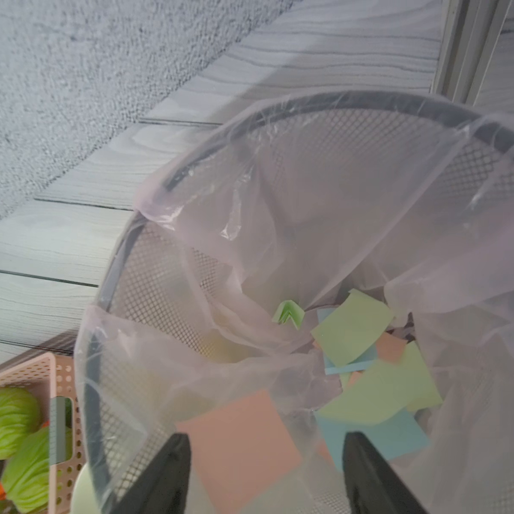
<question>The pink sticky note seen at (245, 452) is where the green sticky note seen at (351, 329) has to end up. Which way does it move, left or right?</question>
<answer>left</answer>
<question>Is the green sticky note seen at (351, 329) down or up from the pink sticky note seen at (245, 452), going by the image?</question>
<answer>up</answer>
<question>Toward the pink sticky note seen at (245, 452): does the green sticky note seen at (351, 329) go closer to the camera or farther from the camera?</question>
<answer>closer</answer>
